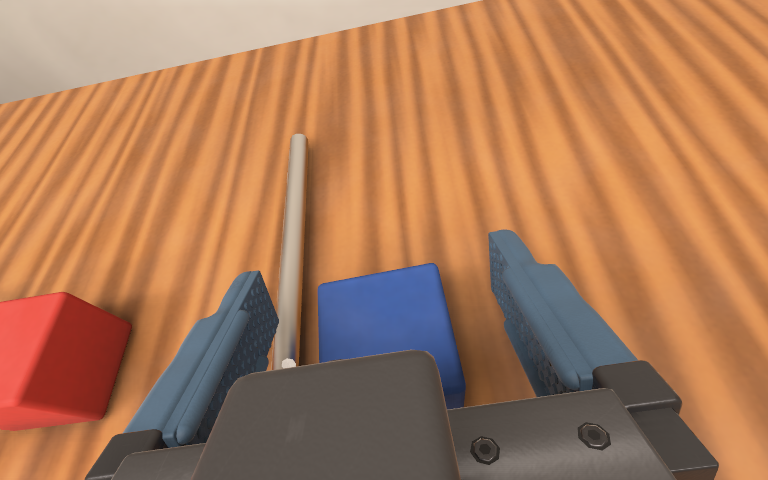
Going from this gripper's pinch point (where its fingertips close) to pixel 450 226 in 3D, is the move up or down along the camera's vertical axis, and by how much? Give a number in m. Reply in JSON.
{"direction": "up", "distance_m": 0.025}

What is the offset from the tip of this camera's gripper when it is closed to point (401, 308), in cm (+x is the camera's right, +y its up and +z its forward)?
(1.0, -1.2, -0.3)

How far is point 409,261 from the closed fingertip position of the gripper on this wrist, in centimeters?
6.6

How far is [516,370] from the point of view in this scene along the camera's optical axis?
0.179 meters

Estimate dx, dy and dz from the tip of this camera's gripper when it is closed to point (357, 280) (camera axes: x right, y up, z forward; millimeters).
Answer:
(-9, -2, 8)

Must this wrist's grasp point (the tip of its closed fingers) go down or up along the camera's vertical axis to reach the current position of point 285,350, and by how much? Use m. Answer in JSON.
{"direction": "down", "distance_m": 0.040}

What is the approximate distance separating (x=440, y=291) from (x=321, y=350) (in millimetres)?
55

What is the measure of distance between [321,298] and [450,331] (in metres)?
0.058

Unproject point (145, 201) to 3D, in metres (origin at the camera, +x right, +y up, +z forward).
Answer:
(-0.188, 0.030, 0.289)

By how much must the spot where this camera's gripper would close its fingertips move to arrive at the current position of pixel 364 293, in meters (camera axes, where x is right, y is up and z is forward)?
(-0.006, -0.007, 0.004)

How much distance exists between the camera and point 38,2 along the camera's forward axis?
0.744 m

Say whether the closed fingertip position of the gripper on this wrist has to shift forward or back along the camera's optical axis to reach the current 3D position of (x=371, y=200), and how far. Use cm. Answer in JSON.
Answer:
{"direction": "forward", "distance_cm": 9.5}

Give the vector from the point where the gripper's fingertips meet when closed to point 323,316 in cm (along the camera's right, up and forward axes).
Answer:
(-2.3, -1.6, 0.1)

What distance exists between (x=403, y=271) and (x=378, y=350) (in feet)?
0.119

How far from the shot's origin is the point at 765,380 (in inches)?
6.30

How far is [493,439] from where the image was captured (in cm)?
6.2

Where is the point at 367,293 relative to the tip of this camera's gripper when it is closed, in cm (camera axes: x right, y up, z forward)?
(-0.5, -0.7, 0.3)

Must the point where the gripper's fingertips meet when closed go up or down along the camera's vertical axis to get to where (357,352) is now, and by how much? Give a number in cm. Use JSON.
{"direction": "down", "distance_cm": 2.8}

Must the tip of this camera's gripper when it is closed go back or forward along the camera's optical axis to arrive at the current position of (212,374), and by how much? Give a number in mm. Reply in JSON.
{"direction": "back", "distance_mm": 53}

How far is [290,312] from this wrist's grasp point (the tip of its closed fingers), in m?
0.069
